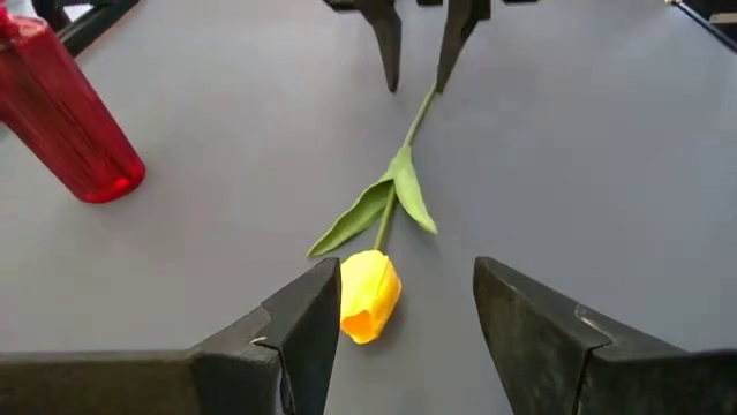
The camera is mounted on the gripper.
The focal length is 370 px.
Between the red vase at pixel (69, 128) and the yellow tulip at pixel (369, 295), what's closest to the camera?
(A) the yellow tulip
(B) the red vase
A
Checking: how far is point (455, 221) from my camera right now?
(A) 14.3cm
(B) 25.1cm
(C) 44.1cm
B
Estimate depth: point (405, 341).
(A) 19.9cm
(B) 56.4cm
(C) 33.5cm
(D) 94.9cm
A
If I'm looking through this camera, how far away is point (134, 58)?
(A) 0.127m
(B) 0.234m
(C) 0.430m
C
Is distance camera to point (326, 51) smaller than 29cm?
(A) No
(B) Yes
A
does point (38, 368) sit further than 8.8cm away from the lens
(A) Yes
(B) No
B
